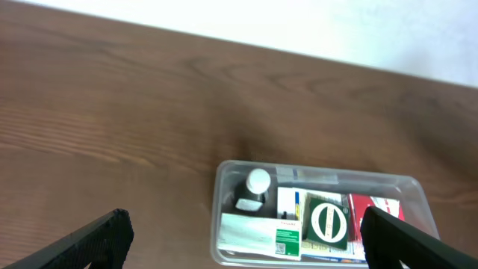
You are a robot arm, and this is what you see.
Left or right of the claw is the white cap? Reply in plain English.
Relative to the end effector, the white cap falls on the right.
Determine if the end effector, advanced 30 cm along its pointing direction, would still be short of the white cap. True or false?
false
